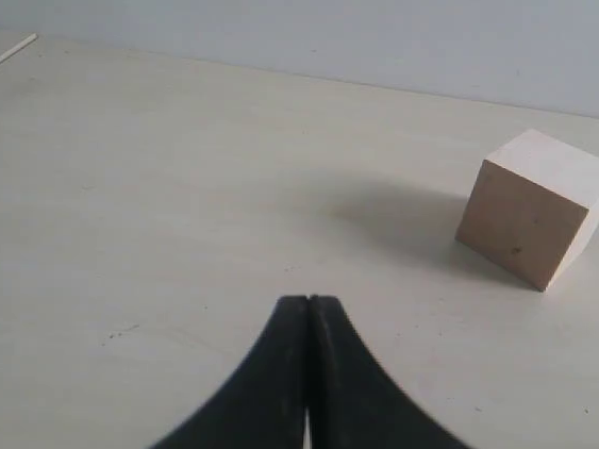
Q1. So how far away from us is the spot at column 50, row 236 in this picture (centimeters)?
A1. Close to 38.5 centimeters.

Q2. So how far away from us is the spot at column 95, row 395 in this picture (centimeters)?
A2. Close to 29.3 centimeters.

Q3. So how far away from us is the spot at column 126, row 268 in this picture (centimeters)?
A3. Close to 36.7 centimeters.

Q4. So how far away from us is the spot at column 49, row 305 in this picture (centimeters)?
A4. Close to 33.6 centimeters.

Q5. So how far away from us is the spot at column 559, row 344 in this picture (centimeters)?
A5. Close to 35.6 centimeters.

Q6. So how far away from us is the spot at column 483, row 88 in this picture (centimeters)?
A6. Close to 65.2 centimeters.

